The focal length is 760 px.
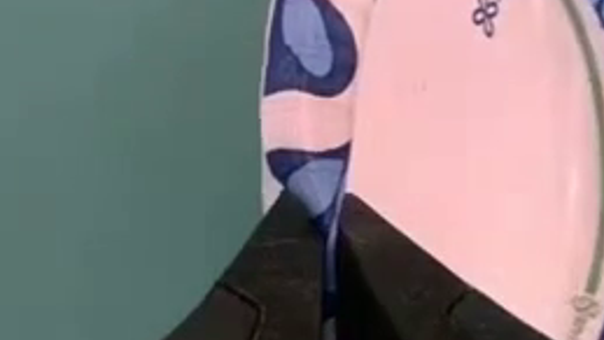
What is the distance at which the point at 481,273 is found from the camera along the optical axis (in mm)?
165

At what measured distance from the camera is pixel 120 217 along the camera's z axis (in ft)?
0.812

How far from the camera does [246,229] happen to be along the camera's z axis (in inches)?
10.02

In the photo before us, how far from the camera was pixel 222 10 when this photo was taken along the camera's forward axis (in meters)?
0.260

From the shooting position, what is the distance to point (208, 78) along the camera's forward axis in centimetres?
25.7

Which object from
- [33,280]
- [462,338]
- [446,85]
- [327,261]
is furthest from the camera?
[33,280]

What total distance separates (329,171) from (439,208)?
6.3 cm

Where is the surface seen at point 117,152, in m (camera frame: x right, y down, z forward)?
(-0.062, -0.006, 0.249)

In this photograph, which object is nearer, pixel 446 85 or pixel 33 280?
pixel 446 85

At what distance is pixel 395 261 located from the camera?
0.270 feet

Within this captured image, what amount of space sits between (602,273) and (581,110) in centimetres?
4.0

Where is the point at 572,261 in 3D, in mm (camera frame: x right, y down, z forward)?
(65, 22, 189)

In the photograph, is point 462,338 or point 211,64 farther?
point 211,64

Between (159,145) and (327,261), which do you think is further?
(159,145)

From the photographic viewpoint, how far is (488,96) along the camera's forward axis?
0.168 meters

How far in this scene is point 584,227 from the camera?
0.192m

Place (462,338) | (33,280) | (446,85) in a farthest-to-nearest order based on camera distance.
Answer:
(33,280) > (446,85) > (462,338)

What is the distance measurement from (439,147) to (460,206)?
0.045 ft

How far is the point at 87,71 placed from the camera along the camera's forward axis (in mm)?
250

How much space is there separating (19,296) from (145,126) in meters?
0.068

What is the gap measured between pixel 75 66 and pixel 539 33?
0.491 ft

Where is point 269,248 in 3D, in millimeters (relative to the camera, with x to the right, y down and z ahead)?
(-4, 8, 85)
